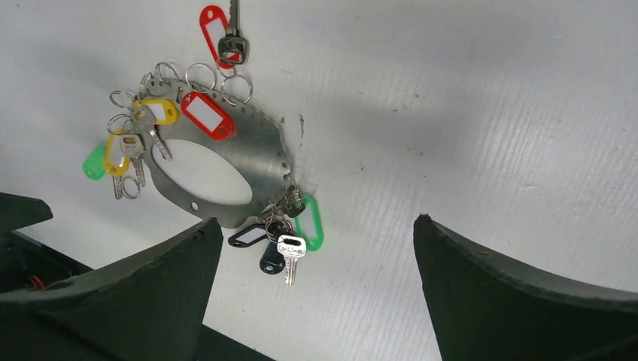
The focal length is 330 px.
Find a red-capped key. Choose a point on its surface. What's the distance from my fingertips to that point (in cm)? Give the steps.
Where the fingertips would meet: at (316, 222), depth ~ 14.9 cm
Red-capped key: at (209, 116), depth ~ 25.9 cm
Forward = object depth - fingertip depth = 25.9 - 14.9 = 11.0 cm
Right of the fingertips ~ -8.7 cm
Down from the fingertips ~ -7.1 cm
Total distance = sqrt(forward**2 + right**2 + down**2) = sqrt(11.0**2 + (-8.7)**2 + (-7.1)**2) = 15.7 cm
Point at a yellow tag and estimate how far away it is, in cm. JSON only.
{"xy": [162, 108], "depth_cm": 28.1}
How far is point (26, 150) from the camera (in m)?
0.369
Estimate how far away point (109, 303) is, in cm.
6.9
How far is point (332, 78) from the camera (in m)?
0.230
